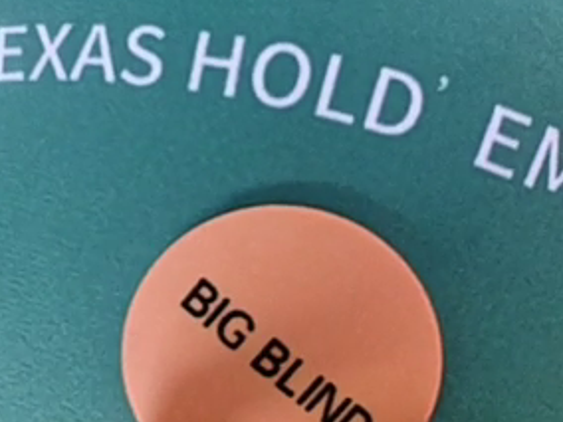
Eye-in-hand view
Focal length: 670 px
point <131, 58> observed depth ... 110 mm.
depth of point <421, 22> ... 104 mm.
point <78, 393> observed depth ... 109 mm.
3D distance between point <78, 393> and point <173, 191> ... 39 mm.
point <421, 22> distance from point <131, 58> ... 49 mm.
